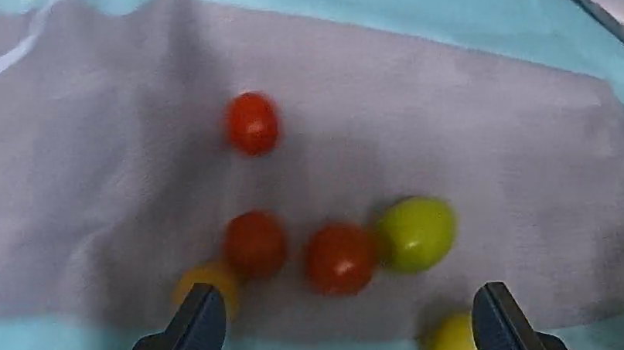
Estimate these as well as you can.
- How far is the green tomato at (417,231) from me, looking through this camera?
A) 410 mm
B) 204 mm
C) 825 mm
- B
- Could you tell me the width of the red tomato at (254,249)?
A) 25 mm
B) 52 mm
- A
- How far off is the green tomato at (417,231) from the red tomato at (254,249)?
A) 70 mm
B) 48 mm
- A
